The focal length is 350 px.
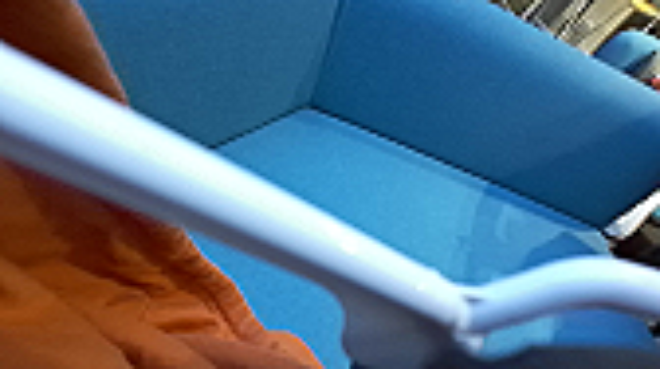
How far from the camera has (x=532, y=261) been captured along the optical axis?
0.76m

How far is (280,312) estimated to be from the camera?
0.48 m

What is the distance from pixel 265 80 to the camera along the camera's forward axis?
0.64 meters

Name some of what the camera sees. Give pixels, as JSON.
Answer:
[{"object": "orange garment", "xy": [88, 296]}, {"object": "sofa seat", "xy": [394, 186]}]

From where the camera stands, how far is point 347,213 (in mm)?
644

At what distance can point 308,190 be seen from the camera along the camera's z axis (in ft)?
2.12
